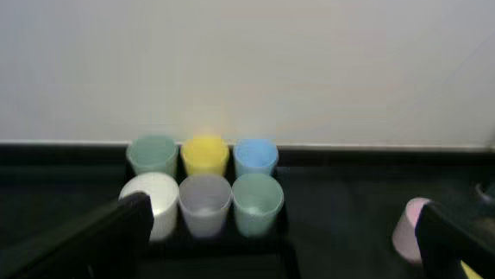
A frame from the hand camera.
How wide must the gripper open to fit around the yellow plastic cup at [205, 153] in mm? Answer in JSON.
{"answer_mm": 80}
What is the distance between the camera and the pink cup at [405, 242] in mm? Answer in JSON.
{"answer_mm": 456}
